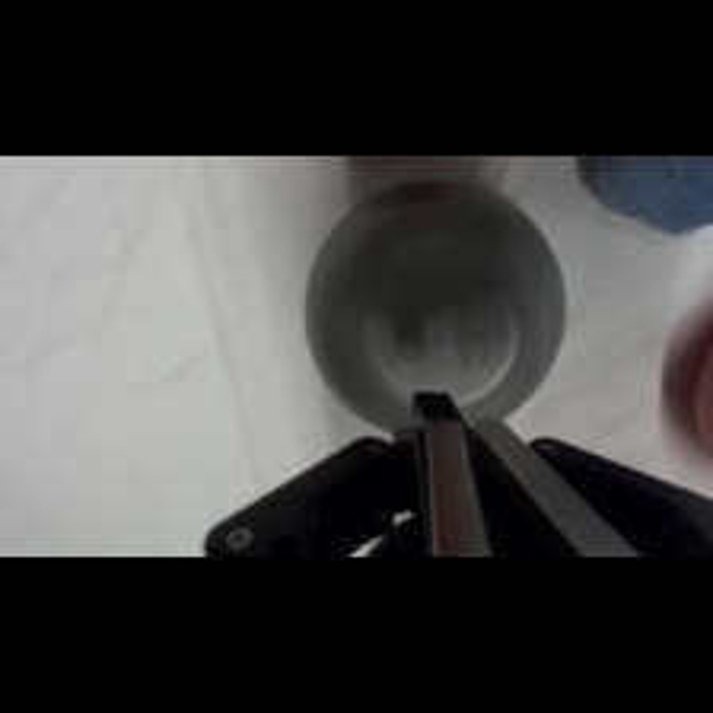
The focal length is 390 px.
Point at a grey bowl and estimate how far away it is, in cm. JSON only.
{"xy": [450, 288], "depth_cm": 20.2}
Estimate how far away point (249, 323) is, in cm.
28.0
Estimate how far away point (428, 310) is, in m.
0.20
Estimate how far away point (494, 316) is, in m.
0.21
